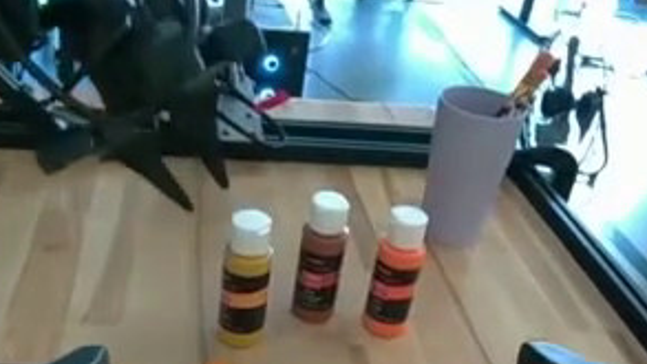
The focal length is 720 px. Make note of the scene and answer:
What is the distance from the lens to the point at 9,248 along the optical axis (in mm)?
572

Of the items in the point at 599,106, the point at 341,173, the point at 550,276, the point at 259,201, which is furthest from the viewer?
the point at 599,106

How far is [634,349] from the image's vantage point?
573mm

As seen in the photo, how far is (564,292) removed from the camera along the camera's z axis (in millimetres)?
634

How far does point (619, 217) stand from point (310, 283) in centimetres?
238.3

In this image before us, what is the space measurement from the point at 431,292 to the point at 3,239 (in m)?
0.364

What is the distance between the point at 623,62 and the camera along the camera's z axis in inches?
152.33

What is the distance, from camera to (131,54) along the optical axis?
1.533 ft

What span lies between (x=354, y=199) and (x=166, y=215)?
0.628ft

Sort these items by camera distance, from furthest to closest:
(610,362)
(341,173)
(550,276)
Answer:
(341,173)
(550,276)
(610,362)

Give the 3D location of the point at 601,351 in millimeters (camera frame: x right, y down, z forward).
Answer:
(215, 133, 563)

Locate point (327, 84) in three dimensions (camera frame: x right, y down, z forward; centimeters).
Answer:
(1.1, -41.9, 322.3)

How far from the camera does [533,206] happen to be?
772 mm

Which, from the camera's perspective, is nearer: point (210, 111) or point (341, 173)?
point (210, 111)

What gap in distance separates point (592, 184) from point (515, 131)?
240.7cm

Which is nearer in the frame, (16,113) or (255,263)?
(255,263)

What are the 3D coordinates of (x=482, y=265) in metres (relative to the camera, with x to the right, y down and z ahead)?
(0.141, 0.076, 0.652)

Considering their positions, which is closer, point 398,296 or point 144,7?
point 144,7

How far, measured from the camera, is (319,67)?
11.208 feet

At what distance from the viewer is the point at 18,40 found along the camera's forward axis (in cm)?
42.8

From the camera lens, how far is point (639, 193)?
2.872m

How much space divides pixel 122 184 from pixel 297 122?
0.755 ft

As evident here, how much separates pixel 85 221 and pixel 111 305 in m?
0.127
